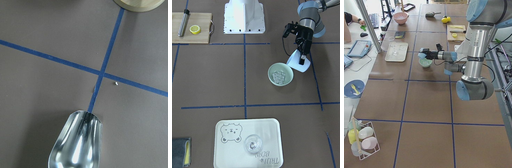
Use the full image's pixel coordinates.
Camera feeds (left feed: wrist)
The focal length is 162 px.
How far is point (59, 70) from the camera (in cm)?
35.9
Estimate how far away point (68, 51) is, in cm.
36.1
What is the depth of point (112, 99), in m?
0.355
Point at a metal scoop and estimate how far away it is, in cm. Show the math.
Position in the image: (76, 143)
Edges: (57, 138), (100, 141)
Apparent size = √((100 - 57)² + (141 - 138)²) = 43 px
Actual size ≈ 8.9 cm
Distance from the camera = focal length · actual size / apparent size = 162 · 8.9 / 43 = 33.5 cm
